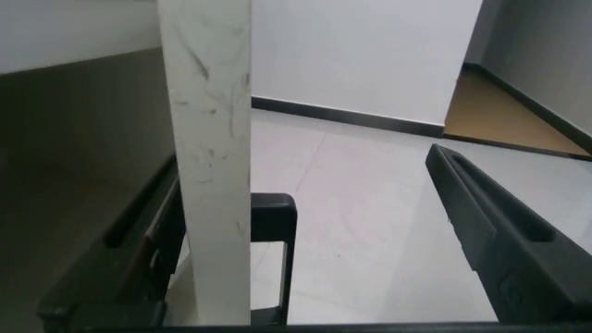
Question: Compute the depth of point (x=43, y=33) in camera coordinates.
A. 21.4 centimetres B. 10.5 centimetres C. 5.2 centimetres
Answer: A

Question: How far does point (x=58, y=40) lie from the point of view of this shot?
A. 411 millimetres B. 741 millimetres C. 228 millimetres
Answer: C

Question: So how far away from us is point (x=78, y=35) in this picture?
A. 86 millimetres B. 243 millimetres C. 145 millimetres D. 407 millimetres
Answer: B

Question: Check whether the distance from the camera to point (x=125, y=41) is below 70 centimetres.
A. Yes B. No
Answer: A

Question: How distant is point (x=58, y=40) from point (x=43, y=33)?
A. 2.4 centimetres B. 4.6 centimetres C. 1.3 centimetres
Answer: C

